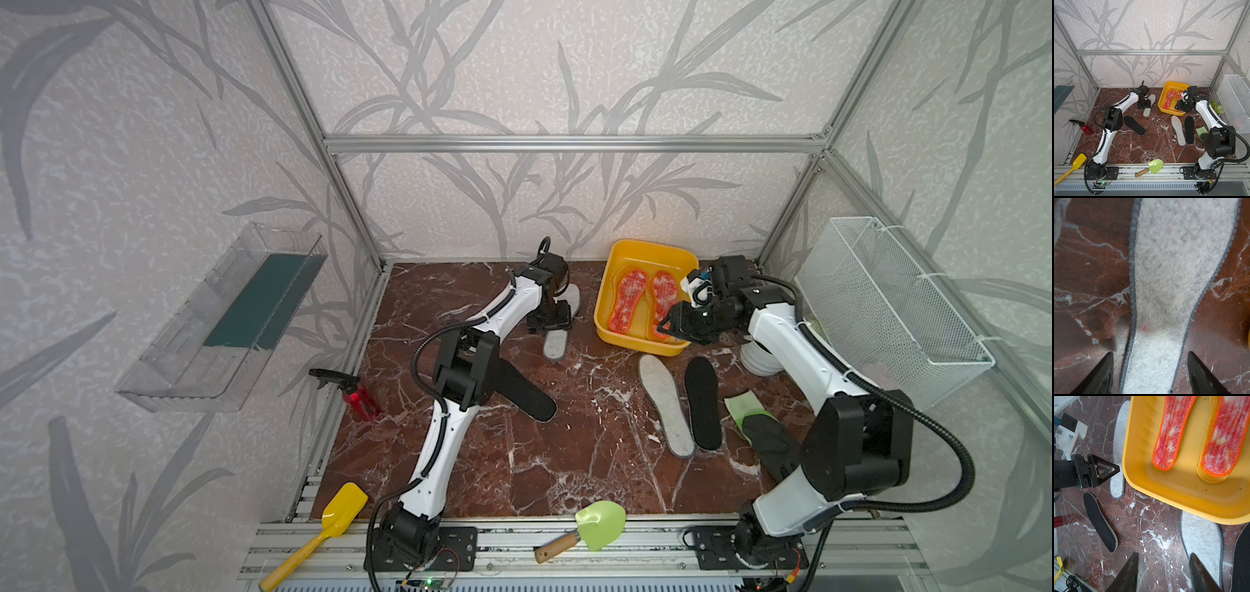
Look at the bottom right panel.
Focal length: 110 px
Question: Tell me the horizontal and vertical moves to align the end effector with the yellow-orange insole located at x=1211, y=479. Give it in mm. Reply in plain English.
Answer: Aligning the claw with the yellow-orange insole located at x=1211, y=479 in the tool frame takes 90 millimeters right and 19 millimeters up.

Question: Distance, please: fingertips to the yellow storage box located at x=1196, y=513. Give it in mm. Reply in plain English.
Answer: Straight-line range from the fingertips to the yellow storage box located at x=1196, y=513: 89 millimeters.

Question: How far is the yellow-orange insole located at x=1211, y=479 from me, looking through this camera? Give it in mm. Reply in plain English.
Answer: The camera is separated from the yellow-orange insole located at x=1211, y=479 by 208 millimeters.

